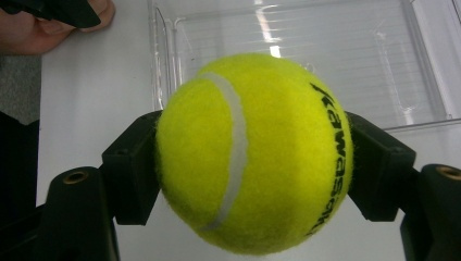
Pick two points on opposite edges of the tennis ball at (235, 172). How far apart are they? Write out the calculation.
Actual size ≈ 6.2 cm
Edges: (186, 222), (323, 84)
Apparent size = √((323 - 186)² + (222 - 84)²) = 194 px
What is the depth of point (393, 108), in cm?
23.0
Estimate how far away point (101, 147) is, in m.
0.227
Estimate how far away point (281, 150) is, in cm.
6.4
